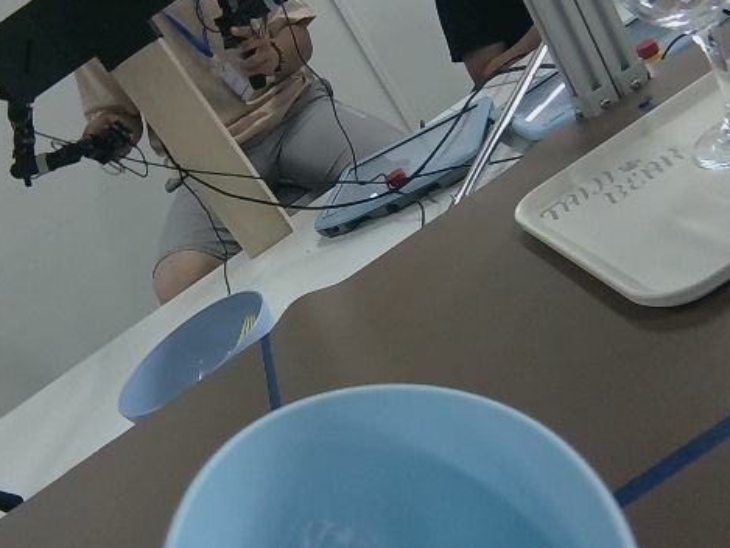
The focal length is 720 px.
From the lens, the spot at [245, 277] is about 47.9 in away.
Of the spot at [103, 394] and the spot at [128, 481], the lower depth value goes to the spot at [128, 481].
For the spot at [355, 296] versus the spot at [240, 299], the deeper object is the spot at [240, 299].
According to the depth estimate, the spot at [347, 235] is 43.1 in from the camera.
